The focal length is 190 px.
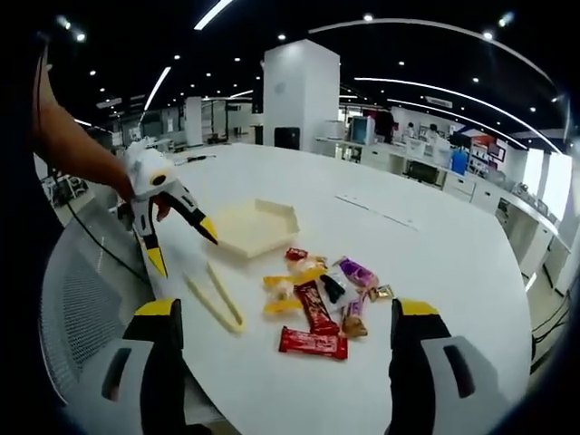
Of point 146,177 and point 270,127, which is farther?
point 270,127

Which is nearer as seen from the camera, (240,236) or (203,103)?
(240,236)

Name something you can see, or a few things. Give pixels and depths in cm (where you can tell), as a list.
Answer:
- container [258, 227]: 43.9 cm
- red candy bar [313, 343]: 19.5 cm
- candies [325, 294]: 26.4 cm
- table [435, 245]: 38.4 cm
- chair [82, 290]

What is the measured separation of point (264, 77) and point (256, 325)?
4011 millimetres

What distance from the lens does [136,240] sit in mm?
371

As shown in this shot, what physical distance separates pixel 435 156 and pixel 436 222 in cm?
201.6

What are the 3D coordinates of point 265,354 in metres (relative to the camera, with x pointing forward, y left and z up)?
(0.190, 0.027, -0.167)

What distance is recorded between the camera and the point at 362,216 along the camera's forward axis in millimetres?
513

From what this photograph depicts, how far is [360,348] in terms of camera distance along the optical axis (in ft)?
0.631

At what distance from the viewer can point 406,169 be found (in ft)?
9.308

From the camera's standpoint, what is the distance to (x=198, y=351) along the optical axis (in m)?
0.181

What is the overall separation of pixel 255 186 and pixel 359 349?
628 mm

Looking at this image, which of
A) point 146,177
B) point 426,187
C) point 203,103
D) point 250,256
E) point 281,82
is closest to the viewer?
point 146,177

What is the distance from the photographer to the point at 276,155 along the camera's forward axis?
1.284 meters

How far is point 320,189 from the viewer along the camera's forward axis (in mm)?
685

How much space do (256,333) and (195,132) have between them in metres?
6.773

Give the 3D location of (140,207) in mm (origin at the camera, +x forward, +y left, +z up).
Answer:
(237, 230, 18)

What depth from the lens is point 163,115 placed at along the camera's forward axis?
4.967 meters
